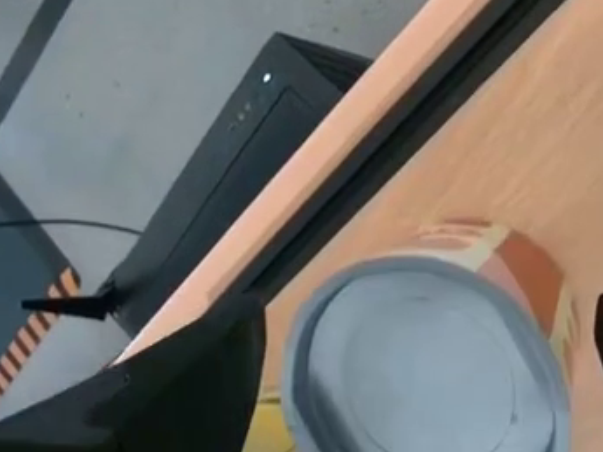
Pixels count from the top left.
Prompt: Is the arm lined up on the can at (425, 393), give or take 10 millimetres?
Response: No

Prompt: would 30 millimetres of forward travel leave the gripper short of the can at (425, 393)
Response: No

